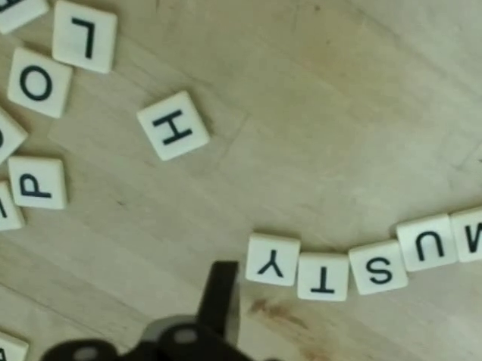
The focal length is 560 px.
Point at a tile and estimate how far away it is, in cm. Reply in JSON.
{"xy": [171, 122], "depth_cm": 18.6}
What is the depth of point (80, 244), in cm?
21.4
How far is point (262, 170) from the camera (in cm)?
19.5
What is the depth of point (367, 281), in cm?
20.7
